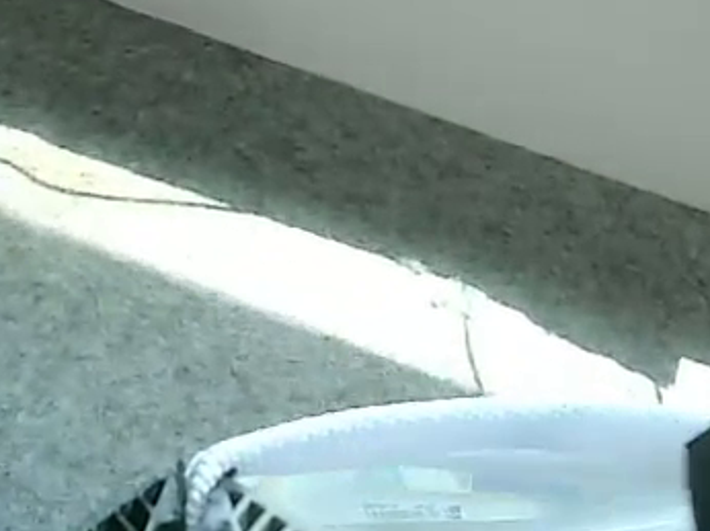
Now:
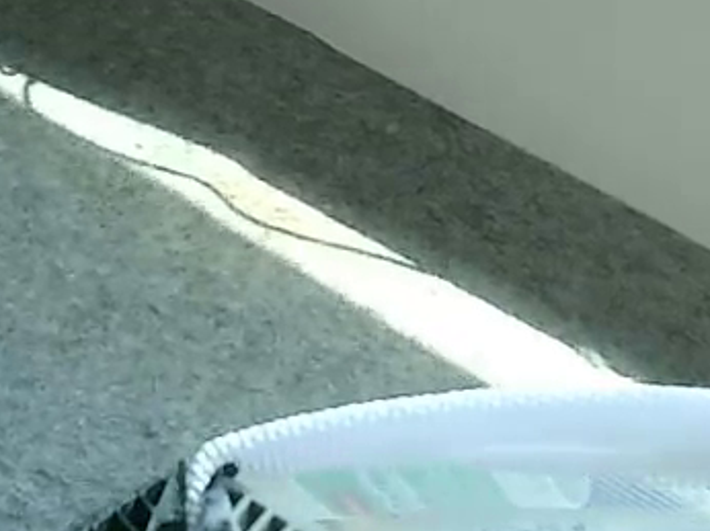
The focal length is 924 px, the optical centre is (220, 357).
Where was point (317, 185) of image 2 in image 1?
[120, 144]
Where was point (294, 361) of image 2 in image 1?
[120, 322]
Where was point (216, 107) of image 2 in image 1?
[5, 81]
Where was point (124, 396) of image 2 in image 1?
out of view
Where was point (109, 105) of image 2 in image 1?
out of view
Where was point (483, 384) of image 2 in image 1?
[313, 311]
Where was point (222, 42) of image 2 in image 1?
[1, 14]
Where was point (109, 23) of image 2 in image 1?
out of view
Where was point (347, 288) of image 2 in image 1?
[166, 240]
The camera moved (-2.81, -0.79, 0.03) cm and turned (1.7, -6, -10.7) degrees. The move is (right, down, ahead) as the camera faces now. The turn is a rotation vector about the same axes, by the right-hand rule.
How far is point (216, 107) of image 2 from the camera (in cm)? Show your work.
Match in image 1: (5, 81)
Lens distortion: small
With the camera's turn undone = (5, 81) rotated by (-1.7, 6, 10.7) degrees = (157, 89)
Parallax in x = 157 − 216 = -59 px
Pixels from centre = 157 − 220 = -63 px
Depth = (focal length × move right − pixels from centre × move ahead) ÷ parallax = (924 × (-2.81) − (-63) × 0.03) ÷ (-59) = (-2596.44 − (-1.89)) ÷ (-59) = -2594.55 ÷ (-59) = 44.0 cm
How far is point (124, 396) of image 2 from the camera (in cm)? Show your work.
Match in image 1: out of view, so can't triangulate
Estimated depth ≈ 34.7 cm
